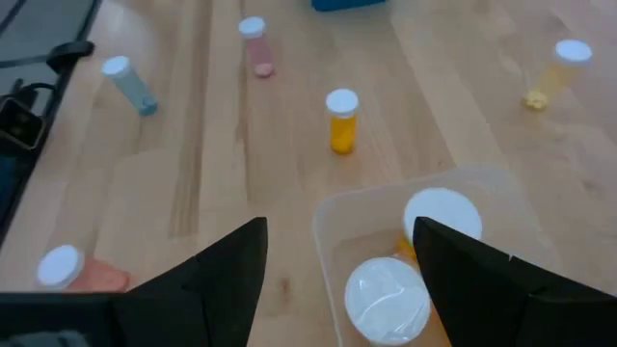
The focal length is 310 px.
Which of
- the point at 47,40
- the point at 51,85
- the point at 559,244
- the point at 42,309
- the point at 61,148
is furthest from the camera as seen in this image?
the point at 47,40

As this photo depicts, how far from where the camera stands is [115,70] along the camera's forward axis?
29.9cm

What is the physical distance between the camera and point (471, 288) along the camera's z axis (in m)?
0.073

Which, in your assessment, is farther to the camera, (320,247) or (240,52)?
(240,52)

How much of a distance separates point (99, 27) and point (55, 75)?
100mm

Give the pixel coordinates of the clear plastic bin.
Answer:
(333, 226)

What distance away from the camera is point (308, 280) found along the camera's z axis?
23.8cm

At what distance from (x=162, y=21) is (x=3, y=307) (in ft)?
1.654

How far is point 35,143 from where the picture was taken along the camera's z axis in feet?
1.078

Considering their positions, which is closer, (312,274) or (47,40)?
(312,274)

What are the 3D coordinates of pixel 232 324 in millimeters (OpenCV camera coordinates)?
(-18, 35, 72)

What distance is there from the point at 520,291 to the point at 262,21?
0.325m

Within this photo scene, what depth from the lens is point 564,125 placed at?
287 mm

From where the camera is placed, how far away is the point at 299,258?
0.247 metres

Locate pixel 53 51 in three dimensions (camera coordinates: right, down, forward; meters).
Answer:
(-0.349, -0.168, 0.420)

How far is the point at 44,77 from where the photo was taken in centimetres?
40.8

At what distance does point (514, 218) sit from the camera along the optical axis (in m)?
0.247

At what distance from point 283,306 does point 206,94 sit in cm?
24.7
